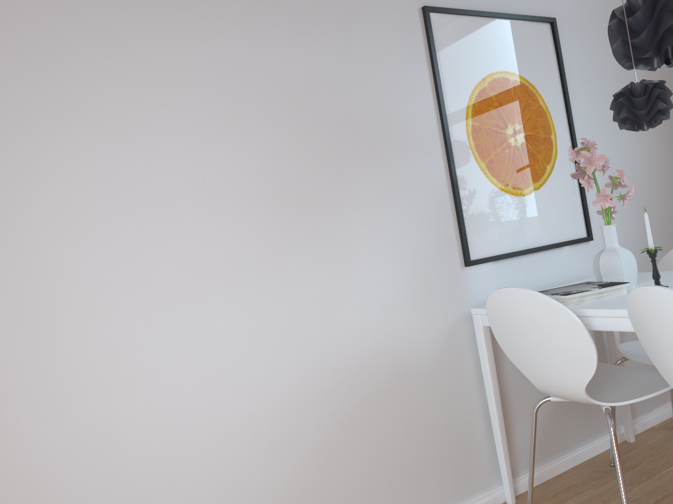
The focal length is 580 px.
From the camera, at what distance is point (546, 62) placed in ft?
8.73

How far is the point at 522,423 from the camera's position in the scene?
239cm

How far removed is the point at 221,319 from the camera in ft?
5.91

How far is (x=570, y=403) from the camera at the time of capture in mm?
2547

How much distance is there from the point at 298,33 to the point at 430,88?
601 millimetres

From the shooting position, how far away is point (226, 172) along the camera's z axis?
185 cm

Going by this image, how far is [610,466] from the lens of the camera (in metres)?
2.43

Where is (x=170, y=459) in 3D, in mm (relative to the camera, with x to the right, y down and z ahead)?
(-430, 620, 1689)

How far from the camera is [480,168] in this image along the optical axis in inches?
94.2

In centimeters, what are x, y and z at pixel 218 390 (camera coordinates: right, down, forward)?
(-31, 44, 178)

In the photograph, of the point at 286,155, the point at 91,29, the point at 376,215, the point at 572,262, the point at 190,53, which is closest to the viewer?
the point at 91,29

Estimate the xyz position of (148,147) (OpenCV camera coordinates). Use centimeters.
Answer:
(-51, -29, 174)

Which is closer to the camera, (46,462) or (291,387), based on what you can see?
(46,462)

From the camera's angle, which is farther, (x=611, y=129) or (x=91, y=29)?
(x=611, y=129)

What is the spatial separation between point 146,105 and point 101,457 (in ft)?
3.33

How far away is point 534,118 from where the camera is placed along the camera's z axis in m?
2.59

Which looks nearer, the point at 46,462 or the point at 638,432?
the point at 46,462

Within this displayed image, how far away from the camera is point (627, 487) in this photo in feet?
7.34

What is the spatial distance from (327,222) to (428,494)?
1.06 m

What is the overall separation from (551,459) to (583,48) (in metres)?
1.91

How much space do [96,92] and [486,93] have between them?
1.56 m

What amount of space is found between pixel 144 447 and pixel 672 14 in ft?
6.78

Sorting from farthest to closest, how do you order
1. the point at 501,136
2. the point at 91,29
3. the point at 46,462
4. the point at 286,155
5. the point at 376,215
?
the point at 501,136
the point at 376,215
the point at 286,155
the point at 91,29
the point at 46,462
